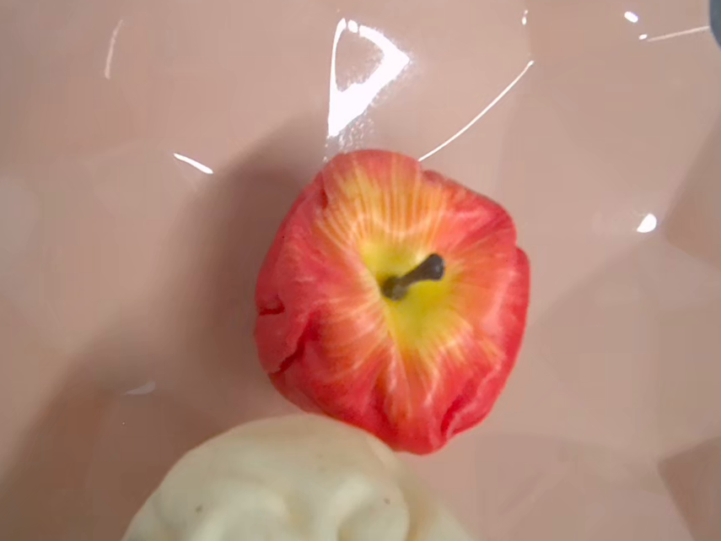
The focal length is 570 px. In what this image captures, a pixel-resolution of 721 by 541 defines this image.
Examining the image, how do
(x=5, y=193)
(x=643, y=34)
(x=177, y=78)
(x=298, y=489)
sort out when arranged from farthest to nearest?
(x=643, y=34)
(x=177, y=78)
(x=5, y=193)
(x=298, y=489)

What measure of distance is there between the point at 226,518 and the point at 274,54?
0.416ft

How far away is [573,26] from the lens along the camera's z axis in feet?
0.612

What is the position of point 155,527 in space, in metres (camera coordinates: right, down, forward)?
(-0.031, 0.036, 0.083)

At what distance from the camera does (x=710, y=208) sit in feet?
0.629

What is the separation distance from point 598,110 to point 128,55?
14.8 centimetres

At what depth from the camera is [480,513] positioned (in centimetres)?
18.3

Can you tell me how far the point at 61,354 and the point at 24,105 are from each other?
0.178 feet

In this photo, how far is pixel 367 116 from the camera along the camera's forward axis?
0.188 m

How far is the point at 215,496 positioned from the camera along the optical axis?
82 millimetres

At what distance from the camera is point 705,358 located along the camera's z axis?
0.189m

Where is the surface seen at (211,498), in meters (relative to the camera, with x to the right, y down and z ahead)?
(-0.023, 0.032, 0.082)

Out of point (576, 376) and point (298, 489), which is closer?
point (298, 489)

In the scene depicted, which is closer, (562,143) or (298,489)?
(298,489)

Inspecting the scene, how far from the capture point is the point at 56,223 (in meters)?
0.129

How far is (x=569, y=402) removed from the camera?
0.195 metres

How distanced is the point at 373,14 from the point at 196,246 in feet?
0.285

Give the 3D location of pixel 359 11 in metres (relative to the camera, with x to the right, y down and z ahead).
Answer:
(-0.001, -0.074, 0.175)

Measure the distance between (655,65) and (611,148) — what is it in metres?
0.026

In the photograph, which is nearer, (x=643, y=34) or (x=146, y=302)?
(x=146, y=302)

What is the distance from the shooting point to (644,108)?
0.191m

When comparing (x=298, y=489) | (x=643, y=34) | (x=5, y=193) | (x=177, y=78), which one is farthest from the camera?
(x=643, y=34)

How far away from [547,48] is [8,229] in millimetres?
167
